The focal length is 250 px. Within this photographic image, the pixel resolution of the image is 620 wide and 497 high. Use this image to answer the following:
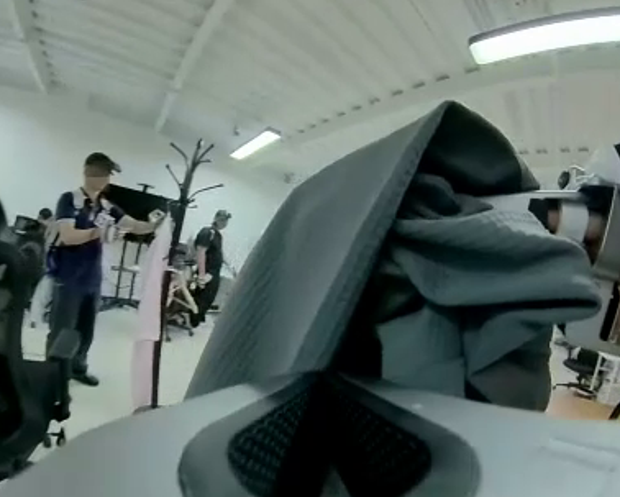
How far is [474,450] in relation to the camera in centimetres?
4.3

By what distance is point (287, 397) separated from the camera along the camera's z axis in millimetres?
79

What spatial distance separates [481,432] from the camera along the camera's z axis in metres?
0.049

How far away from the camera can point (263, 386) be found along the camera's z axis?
0.085 meters

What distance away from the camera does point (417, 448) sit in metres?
0.053

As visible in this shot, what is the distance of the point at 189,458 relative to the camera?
4.6 centimetres

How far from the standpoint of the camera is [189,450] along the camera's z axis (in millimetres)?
49

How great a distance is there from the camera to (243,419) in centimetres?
6.4

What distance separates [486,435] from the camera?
47 mm
